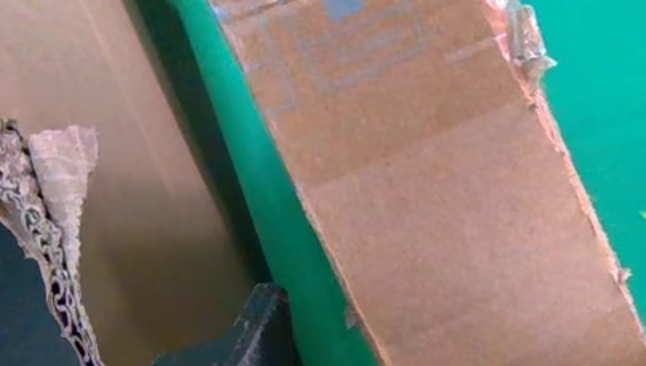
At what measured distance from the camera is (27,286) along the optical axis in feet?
1.384

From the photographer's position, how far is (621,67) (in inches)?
14.12

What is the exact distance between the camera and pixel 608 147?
0.361 m

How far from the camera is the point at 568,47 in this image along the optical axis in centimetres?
36.1
